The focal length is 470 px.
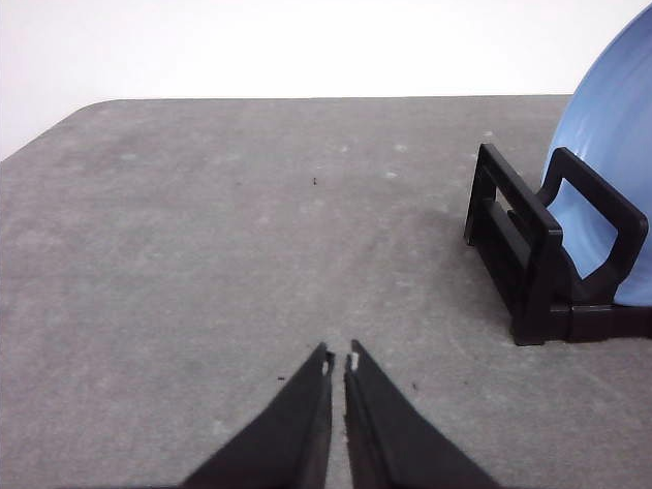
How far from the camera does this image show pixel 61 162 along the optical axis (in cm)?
52.7

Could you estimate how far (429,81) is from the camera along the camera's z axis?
0.686 m

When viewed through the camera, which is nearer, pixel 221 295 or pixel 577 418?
pixel 577 418

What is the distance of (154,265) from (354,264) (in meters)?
0.150

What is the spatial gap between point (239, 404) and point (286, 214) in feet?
0.659

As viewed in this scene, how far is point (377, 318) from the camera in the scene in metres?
0.299

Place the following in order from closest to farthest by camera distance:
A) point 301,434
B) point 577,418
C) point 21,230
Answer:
point 301,434 → point 577,418 → point 21,230

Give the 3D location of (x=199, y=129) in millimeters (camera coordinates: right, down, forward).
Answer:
(-160, -146, 603)

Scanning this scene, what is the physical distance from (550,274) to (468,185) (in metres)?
0.217

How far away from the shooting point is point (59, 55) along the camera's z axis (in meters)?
0.684

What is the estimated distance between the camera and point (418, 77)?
0.683m

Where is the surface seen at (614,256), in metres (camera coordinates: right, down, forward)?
(0.163, 0.007, 0.262)

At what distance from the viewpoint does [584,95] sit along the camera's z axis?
13.82 inches

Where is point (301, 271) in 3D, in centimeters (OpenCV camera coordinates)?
(-1.8, 2.0, 34.5)

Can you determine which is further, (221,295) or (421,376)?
(221,295)

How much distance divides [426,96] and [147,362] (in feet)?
1.854

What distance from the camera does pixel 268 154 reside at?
53.0 centimetres

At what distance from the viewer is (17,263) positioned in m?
0.365

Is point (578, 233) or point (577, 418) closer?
point (577, 418)

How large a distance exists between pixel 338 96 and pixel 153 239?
0.415 meters

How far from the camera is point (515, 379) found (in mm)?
255

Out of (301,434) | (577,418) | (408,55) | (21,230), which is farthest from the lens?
(408,55)

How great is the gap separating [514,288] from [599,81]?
0.587 feet
